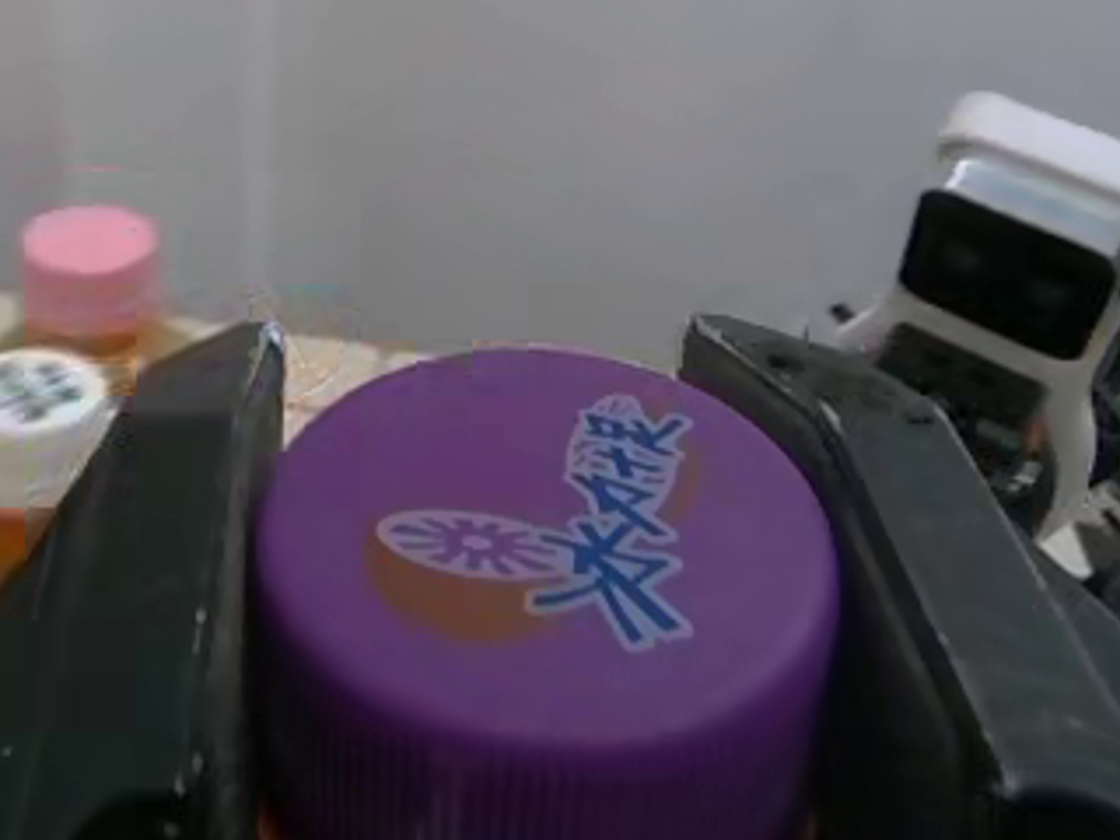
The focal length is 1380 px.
> need width of the pink cap
No need to be exact.
3 centimeters
> Distance from the orange bottle located at (29, 404) to the pink cap located at (92, 253)? No need to be exact.
5 centimeters
> In this image, which is closer: the purple-capped bottle located at (544, 575) or the pink cap?
the purple-capped bottle
